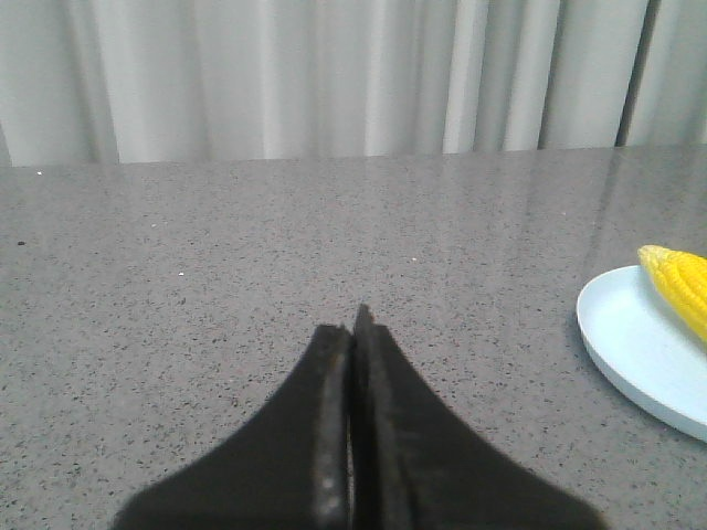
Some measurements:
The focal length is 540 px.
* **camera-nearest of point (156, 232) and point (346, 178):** point (156, 232)
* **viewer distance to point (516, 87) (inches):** 28
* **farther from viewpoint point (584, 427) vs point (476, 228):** point (476, 228)
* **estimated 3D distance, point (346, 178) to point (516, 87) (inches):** 11
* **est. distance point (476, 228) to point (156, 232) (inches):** 12
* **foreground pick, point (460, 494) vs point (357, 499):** point (460, 494)
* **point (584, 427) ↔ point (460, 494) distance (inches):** 11
